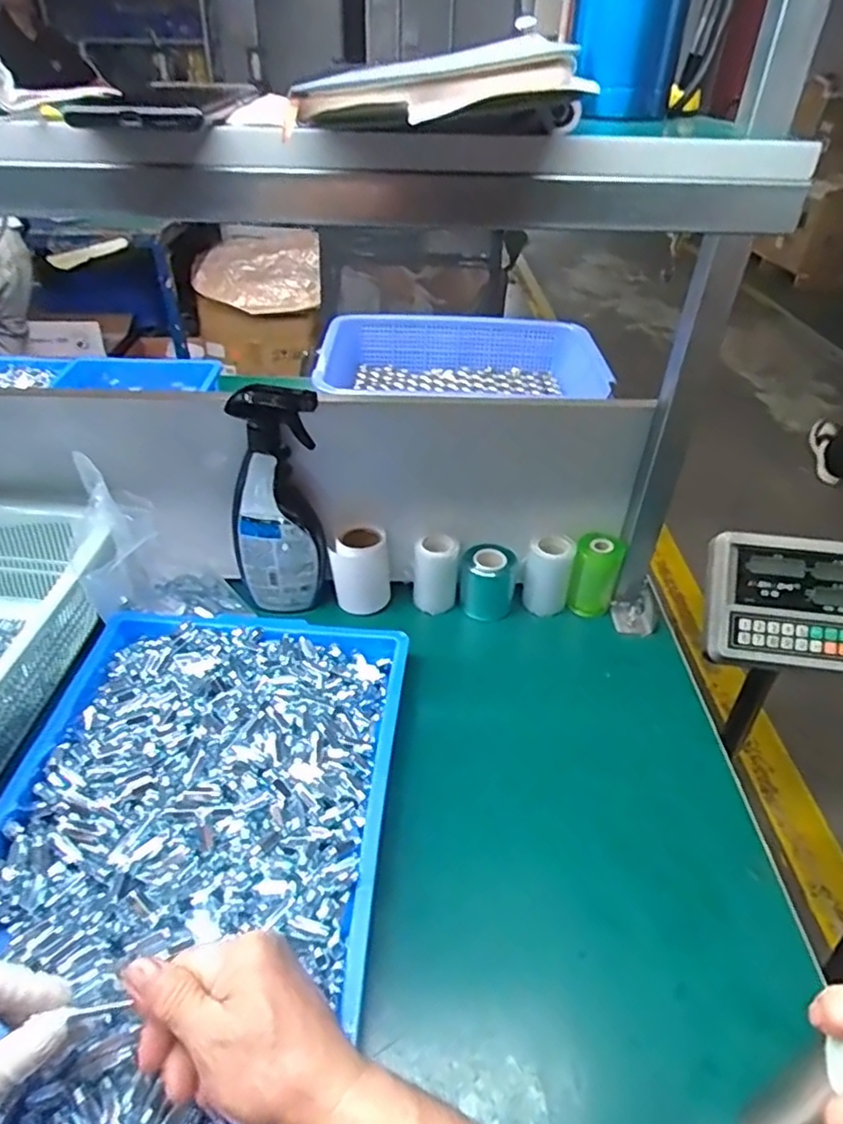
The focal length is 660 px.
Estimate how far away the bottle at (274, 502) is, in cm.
66.2
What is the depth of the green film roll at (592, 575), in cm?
73.1
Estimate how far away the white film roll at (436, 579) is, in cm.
72.8
